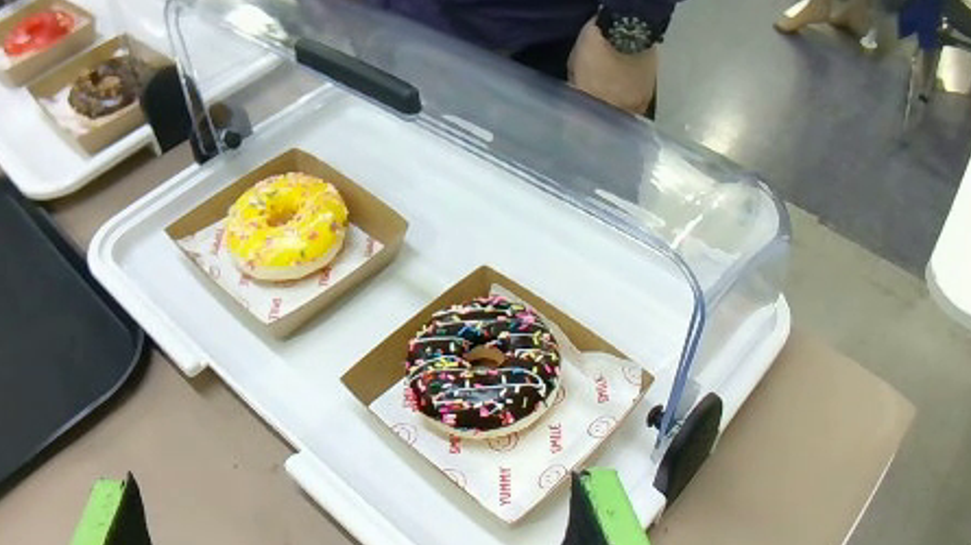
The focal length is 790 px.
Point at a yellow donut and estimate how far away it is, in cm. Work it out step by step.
Position in the image: (286, 227)
Opposite edges: (232, 254), (342, 199)
Span in the image = √((342 - 232)² + (254 - 199)²) = 123 px
Real span ≈ 8.9 cm
Depth = focal length × real span / span in the image = 790 × 8.9 / 123 = 57.2 cm
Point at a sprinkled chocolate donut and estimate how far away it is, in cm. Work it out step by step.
Position in the image: (485, 358)
Opposite edges: (408, 390), (557, 348)
Span in the image = √((557 - 408)² + (390 - 348)²) = 155 px
Real span ≈ 9.2 cm
Depth = focal length × real span / span in the image = 790 × 9.2 / 155 = 46.9 cm
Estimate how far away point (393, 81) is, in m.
0.396
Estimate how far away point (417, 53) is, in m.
0.427
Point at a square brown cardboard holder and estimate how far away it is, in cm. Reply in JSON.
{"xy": [374, 216], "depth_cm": 58.2}
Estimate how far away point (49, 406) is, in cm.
51.4
